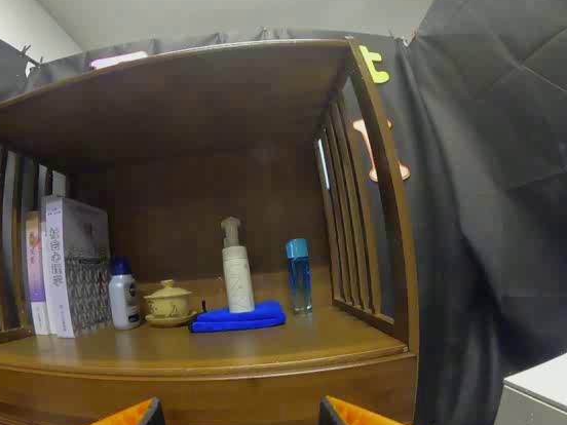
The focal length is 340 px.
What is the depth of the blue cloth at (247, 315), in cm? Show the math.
Physical size ≈ 13.4 cm
Edges: (193, 322), (283, 312)
Apparent size = sqrt((283 - 193)^2 + (322 - 312)^2) = 91 px
Depth = focal length * physical size / apparent size = 340 * 13.4 / 91 = 50.1 cm
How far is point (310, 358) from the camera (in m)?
0.307
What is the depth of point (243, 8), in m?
1.795
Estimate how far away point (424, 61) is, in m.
1.032
